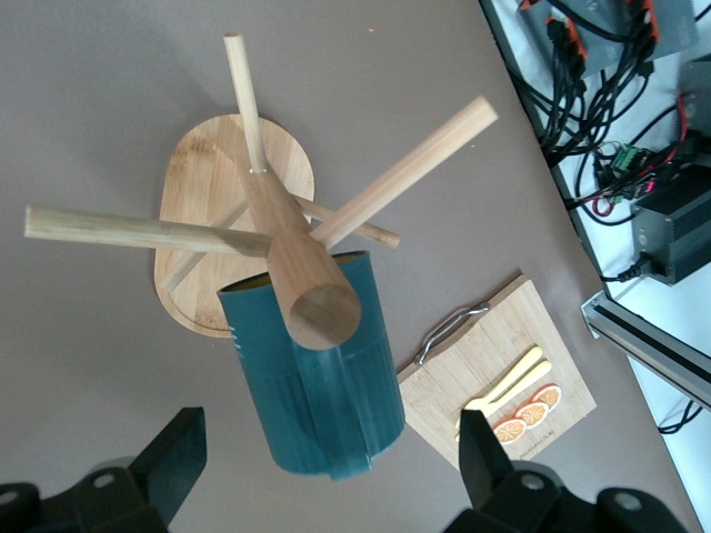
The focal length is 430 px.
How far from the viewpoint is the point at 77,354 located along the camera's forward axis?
408 millimetres

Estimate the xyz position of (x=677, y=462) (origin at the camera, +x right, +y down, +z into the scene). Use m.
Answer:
(0.683, 0.411, 0.917)

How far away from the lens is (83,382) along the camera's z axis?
42.3cm

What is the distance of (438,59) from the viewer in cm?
40.1

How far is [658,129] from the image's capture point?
51.9 centimetres

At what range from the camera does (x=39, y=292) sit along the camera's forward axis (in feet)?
1.231

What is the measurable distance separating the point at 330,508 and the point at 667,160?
0.643 m

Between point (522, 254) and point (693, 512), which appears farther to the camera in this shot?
point (693, 512)

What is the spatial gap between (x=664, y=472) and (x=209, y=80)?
3.723ft

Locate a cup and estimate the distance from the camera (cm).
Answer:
[323,389], 17.4 cm

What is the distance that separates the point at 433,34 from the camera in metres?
0.390

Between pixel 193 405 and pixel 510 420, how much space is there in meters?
0.442

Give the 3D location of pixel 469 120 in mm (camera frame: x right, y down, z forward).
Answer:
(35, -48, 137)

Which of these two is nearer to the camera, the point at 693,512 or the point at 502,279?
the point at 502,279

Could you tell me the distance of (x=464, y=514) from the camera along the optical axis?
87 millimetres

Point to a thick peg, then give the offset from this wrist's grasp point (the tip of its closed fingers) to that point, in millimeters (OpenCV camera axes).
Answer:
[306,278], offset (-6, -60, -31)

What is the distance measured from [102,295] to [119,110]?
167mm

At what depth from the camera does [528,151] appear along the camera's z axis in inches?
18.64
